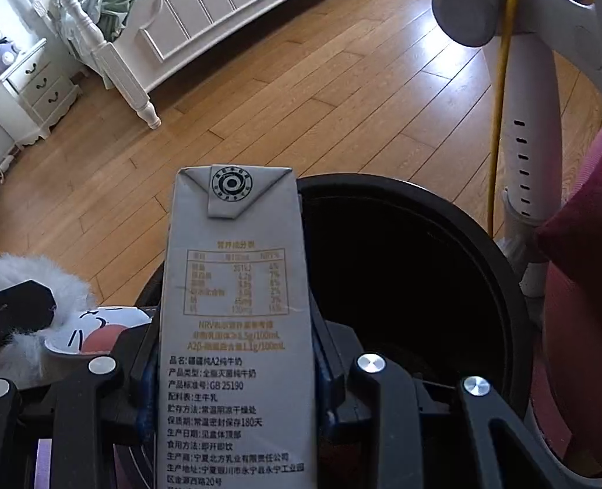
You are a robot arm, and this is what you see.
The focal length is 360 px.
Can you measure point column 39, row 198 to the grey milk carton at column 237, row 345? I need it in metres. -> about 1.897 m
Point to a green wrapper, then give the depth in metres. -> no green wrapper in view
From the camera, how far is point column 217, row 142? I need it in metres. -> about 1.154 m
